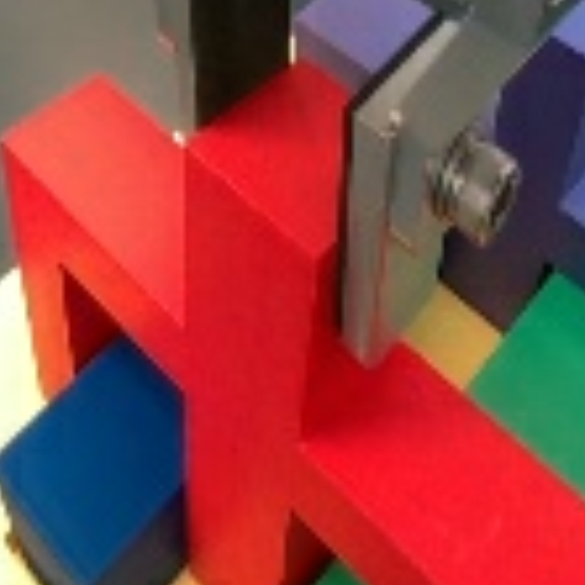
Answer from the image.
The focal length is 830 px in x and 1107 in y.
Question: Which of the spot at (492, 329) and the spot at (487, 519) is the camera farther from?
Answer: It's the spot at (492, 329).

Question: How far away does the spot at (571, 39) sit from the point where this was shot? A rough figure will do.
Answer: I'd say 199 mm.

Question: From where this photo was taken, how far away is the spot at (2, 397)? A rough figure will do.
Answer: Estimated at 234 mm.

